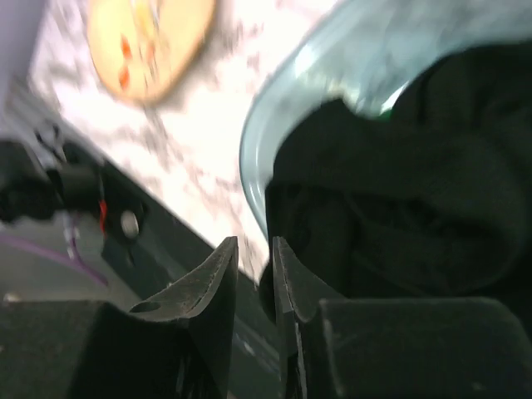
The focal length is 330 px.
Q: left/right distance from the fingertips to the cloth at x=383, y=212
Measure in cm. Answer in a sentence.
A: Centering the tool tip on the cloth calls for a sideways translation of 7.2 cm right.
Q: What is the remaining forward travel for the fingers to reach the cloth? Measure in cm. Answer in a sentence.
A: Looking down the gripper's axis, the fingertips are behind the cloth by 3.3 cm.
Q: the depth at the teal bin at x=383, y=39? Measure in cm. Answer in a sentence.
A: The depth of the teal bin is 27.1 cm.
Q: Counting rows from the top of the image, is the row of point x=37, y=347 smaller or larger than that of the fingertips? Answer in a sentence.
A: The row number is larger for point x=37, y=347.
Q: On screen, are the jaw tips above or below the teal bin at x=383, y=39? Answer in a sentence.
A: The jaw tips appear below the teal bin at x=383, y=39 in the picture.
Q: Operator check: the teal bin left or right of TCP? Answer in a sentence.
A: The lateral correction needed for the teal bin is to the right.
